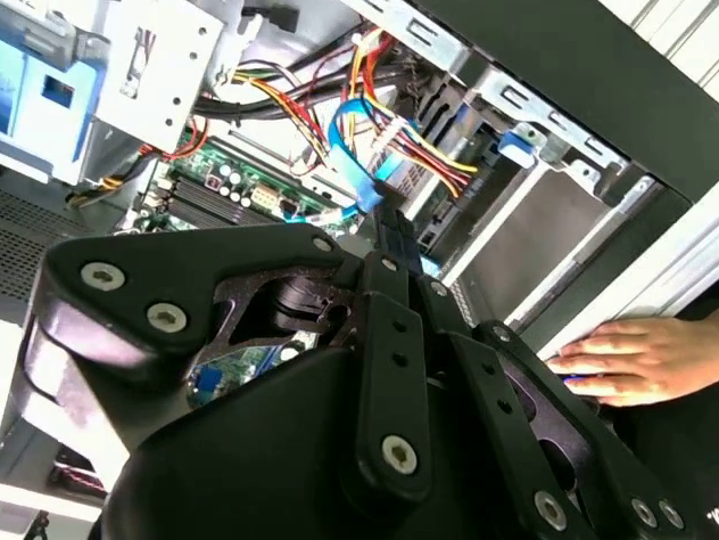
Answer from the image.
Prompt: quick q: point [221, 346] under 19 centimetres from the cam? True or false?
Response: True

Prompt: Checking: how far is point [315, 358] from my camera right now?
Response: Around 8.6 centimetres

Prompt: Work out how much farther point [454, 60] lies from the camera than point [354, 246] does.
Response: Around 4.3 centimetres

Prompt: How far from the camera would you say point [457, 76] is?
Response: Around 18.0 centimetres

